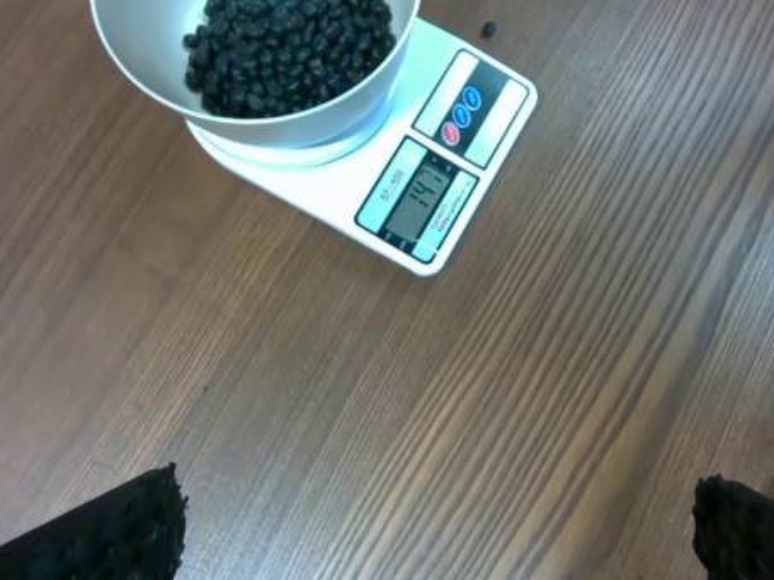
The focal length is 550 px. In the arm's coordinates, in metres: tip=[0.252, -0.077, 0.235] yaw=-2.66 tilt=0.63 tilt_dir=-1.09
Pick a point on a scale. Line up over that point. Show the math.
Scale: at (392, 184)
Where the gripper would land: (448, 431)
Error right in the image ≈ -0.038 m
Error up in the image ≈ 0.151 m
Image right, in the arm's axes = (cos(yaw), sin(yaw)) = (cos(-2.66), sin(-2.66)) = (-0.886, -0.463)
Image up, in the arm's axes = (-sin(yaw), cos(yaw)) = (0.463, -0.886)
Move = error right · image right + error up · image up = -0.038 · (-0.886, -0.463) + 0.151 · (0.463, -0.886) = (0.104, -0.116) m
Target = tip + move = (0.252, -0.077) + (0.104, -0.116) = (0.356, -0.193) m
Distance to move = √(0.104² + (-0.116)²) = 0.156 m
Lined up to begin with (within 0.02 m)? 0.156 ≥ 0.02, so no
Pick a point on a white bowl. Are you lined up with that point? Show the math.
White bowl: at (142, 26)
Where the gripper would land: (448, 431)
Error right in the image ≈ -0.170 m
Error up in the image ≈ 0.215 m
Image right, in the arm's axes = (cos(yaw), sin(yaw)) = (cos(-2.66), sin(-2.66)) = (-0.886, -0.463)
Image up, in the arm's axes = (-sin(yaw), cos(yaw)) = (0.463, -0.886)
Move = error right · image right + error up · image up = -0.170 · (-0.886, -0.463) + 0.215 · (0.463, -0.886) = (0.250, -0.112) m
Target = tip + move = (0.252, -0.077) + (0.250, -0.112) = (0.502, -0.189) m
Distance to move = √(0.250² + (-0.112)²) = 0.274 m
Lined up (within 0.02 m)? 0.274 ≥ 0.02, so no
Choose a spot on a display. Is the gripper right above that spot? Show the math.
Display: at (429, 184)
Where the gripper would land: (448, 431)
Error right in the image ≈ -0.015 m
Error up in the image ≈ 0.155 m
Image right, in the arm's axes = (cos(yaw), sin(yaw)) = (cos(-2.66), sin(-2.66)) = (-0.886, -0.463)
Image up, in the arm's axes = (-sin(yaw), cos(yaw)) = (0.463, -0.886)
Move = error right · image right + error up · image up = -0.015 · (-0.886, -0.463) + 0.155 · (0.463, -0.886) = (0.085, -0.130) m
Target = tip + move = (0.252, -0.077) + (0.085, -0.130) = (0.337, -0.207) m
Distance to move = √(0.085² + (-0.130)²) = 0.155 m
Lined up (within 0.02 m)? 0.155 ≥ 0.02, so no
